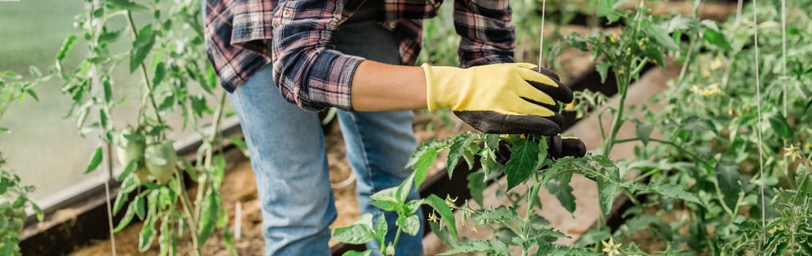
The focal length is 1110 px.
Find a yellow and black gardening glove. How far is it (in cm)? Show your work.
Location: (500, 97)
Endpoints: (427, 85), (572, 100)
Size in pixels = √((572 - 427)² + (100 - 85)²) = 146 px
Actual size ≈ 20.0 cm
Depth = focal length · actual size / size in pixels = 1110 · 20.0 / 146 = 152.1 cm
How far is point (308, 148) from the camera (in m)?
1.884
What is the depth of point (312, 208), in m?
1.892
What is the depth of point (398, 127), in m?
2.049
